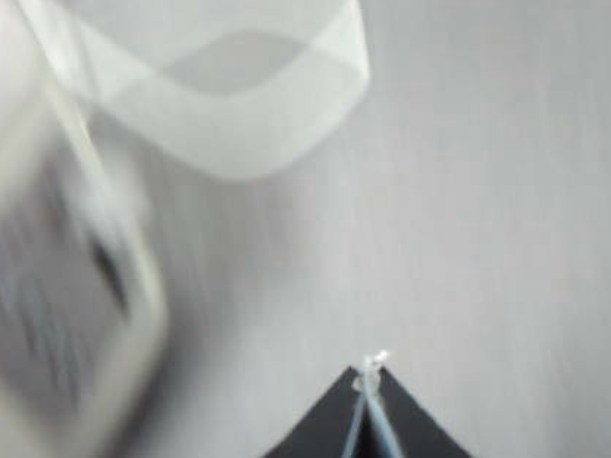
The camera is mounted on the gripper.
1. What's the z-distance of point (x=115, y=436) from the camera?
32.6 centimetres.
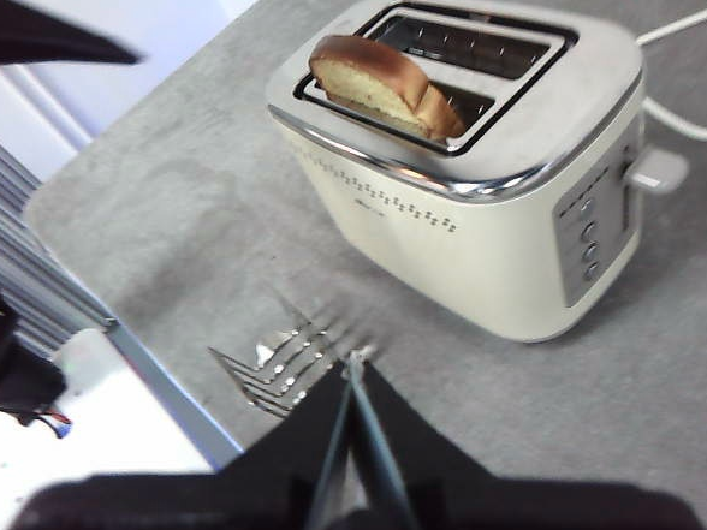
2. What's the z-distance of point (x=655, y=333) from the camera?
38.0 centimetres.
